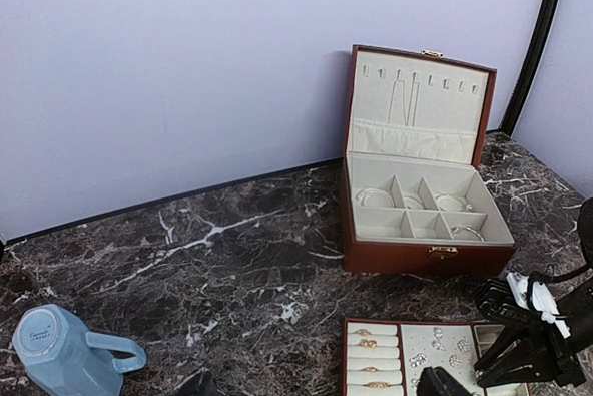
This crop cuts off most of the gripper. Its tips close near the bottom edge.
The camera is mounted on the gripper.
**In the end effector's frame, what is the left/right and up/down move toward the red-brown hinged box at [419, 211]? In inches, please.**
5.8 right, 4.4 down

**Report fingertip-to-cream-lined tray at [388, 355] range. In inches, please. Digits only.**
10.4

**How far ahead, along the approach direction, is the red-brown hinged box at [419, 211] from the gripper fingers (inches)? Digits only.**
14.6

